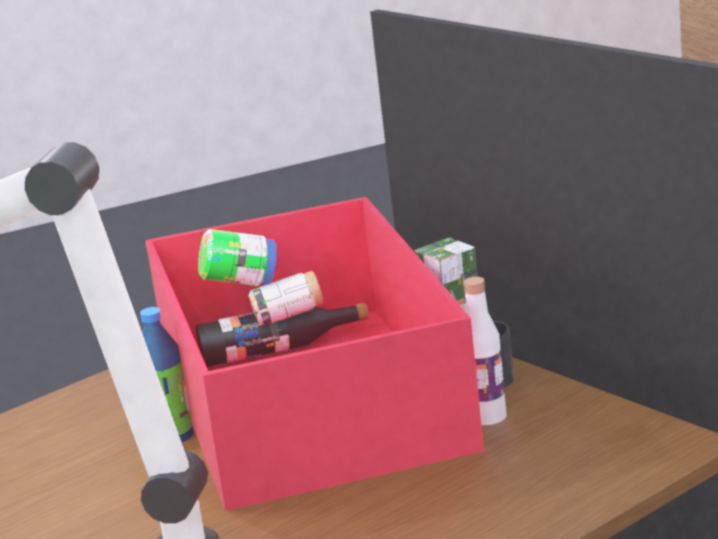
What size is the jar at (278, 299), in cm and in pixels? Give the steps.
Physical size ≈ 12.0 cm
Opposite edges: (253, 309), (319, 286)
Size in pixels = √((319 − 253)² + (309 − 286)²) = 70 px
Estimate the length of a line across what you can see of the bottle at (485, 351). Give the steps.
Physical size ≈ 23.7 cm
Opposite edges: (476, 276), (495, 422)
Size in pixels = √((495 − 476)² + (422 − 276)²) = 147 px
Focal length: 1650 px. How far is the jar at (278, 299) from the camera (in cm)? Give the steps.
Depth = focal length × physical size ÷ size in pixels = 1650 × 12.0 ÷ 70 = 282.9 cm
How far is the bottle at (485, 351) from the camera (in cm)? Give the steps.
Depth = focal length × physical size ÷ size in pixels = 1650 × 23.7 ÷ 147 = 266.0 cm
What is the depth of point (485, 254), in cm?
310.5
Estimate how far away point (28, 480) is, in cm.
257.2
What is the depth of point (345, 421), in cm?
241.3
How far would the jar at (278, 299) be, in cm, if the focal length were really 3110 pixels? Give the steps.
Depth = focal length × physical size ÷ size in pixels = 3110 × 12.0 ÷ 70 = 533.1 cm
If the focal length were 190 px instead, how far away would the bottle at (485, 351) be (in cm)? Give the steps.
Depth = focal length × physical size ÷ size in pixels = 190 × 23.7 ÷ 147 = 30.6 cm
